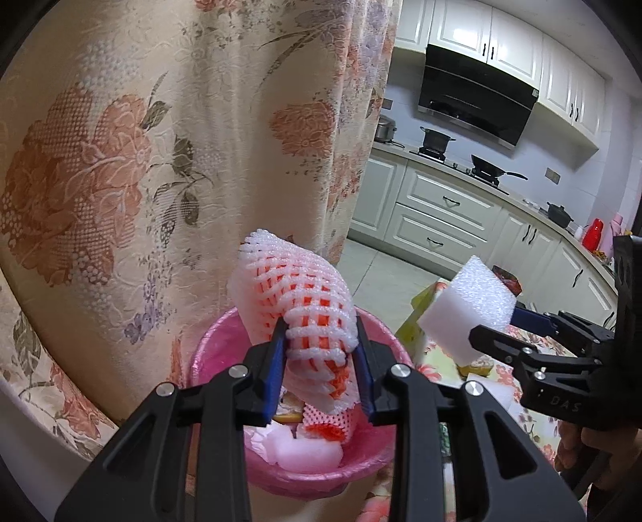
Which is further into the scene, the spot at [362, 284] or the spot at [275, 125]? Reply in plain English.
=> The spot at [362, 284] is further.
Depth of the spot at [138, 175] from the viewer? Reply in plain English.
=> I'd estimate 0.103 metres.
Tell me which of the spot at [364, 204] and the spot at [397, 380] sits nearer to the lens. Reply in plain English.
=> The spot at [397, 380] is in front.
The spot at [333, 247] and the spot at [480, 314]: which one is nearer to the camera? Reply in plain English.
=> The closer one is the spot at [480, 314].
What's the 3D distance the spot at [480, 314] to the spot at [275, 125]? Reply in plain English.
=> Best guess: 0.250 metres.
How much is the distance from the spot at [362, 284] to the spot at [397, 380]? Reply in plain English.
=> That's roughly 1.472 metres.
